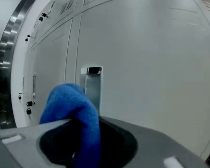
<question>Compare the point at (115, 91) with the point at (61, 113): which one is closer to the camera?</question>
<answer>It's the point at (61, 113).</answer>
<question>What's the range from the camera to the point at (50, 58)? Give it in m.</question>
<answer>Somewhere near 0.166 meters.</answer>
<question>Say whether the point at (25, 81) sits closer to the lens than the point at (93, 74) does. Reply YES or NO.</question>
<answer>NO</answer>
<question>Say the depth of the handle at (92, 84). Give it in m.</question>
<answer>I'd say 0.117 meters.</answer>
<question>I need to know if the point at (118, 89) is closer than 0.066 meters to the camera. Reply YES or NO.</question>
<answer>NO</answer>
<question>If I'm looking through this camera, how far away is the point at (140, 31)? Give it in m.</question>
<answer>It's about 0.090 meters away.</answer>
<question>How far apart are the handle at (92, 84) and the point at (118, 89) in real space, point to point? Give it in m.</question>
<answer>Best guess: 0.041 meters.</answer>
